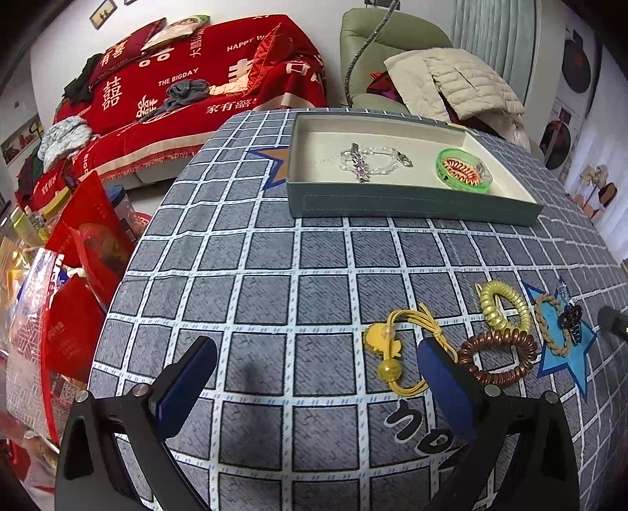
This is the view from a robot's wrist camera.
Prompt: Which one's nearer, the cream jacket near <451, 83> or the grey tray near <411, 204>?
[1] the cream jacket
[2] the grey tray
Response: 2

Prompt: How far into the scene is pixel <196, 225>, counting from the camera?
[1] 19.9 centimeters
[2] 37.3 centimeters
Response: 1

Prompt: What distance is pixel <304, 275> from the camera at?
[1] 9.5 centimeters
[2] 16.6 centimeters
Response: 2

Prompt: What's the range from the camera to pixel <264, 294>?
[1] 10.0 centimeters
[2] 6.4 centimeters
[3] 15.7 centimeters
[4] 4.1 centimeters
Response: 3

Prompt: How far away does pixel <477, 175> sit from the point where this was shot?
[1] 23.9 centimeters
[2] 12.3 centimeters
Response: 1

Prompt: Work out how far pixel <295, 427> is from the camera's viewpoint.
[1] 47.2 centimeters
[2] 10.6 centimeters
[3] 22.4 centimeters
Response: 2

